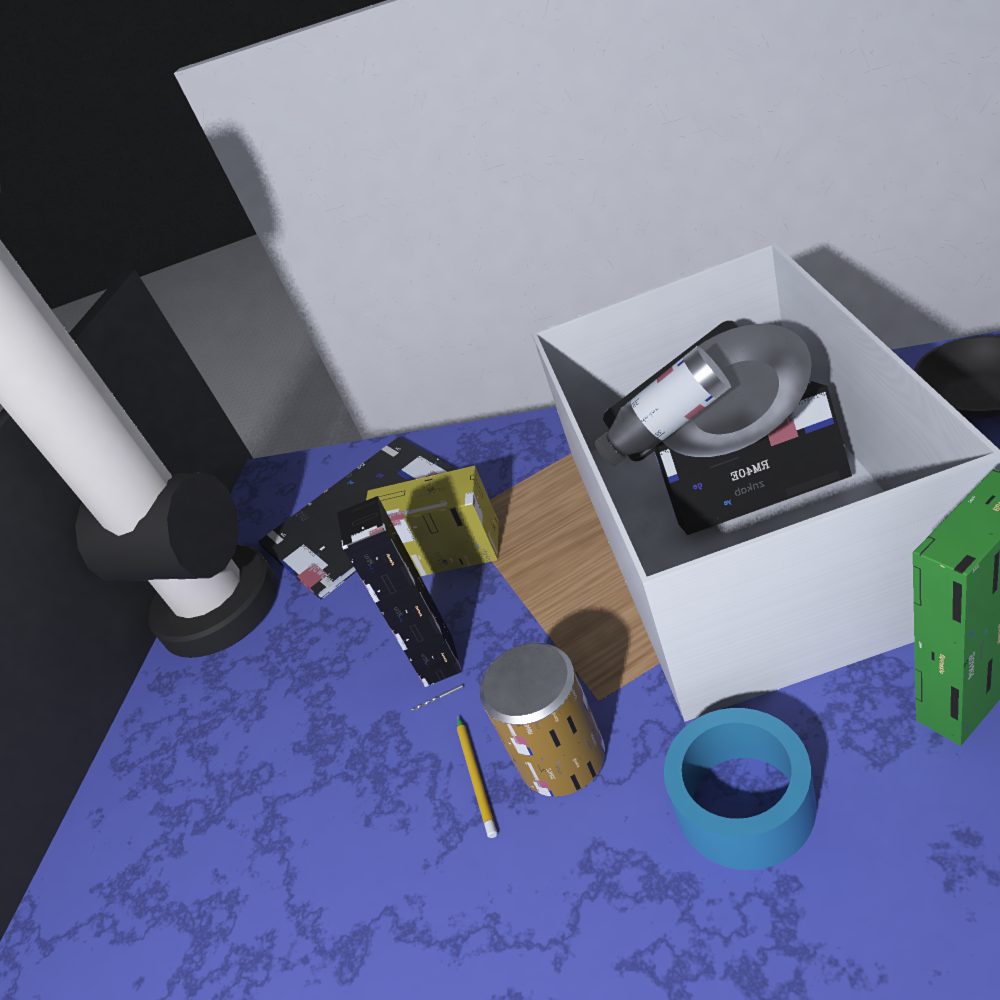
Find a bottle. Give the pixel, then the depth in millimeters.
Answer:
(663, 406), 792 millimeters

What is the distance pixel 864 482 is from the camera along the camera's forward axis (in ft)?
2.836

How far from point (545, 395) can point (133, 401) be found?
2.299 ft

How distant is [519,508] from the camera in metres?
0.996

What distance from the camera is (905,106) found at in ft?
3.764

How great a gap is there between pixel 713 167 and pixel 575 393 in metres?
0.473

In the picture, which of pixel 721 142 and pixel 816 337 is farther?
pixel 721 142

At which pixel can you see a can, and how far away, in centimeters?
(543,718), 65.2 centimeters

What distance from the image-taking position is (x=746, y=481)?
85.2 centimetres

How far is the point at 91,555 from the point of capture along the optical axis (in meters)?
0.917

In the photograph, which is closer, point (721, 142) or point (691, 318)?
point (691, 318)

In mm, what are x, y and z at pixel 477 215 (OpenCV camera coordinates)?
(-33, -416, 1324)

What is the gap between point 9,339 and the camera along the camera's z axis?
29.70 inches

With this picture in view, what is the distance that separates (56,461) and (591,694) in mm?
532

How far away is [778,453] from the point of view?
84.6cm

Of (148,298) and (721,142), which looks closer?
(148,298)

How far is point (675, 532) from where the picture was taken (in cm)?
89.2

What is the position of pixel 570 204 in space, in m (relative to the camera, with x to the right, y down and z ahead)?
(0.101, -0.422, 1.294)

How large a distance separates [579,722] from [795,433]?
1.159 ft
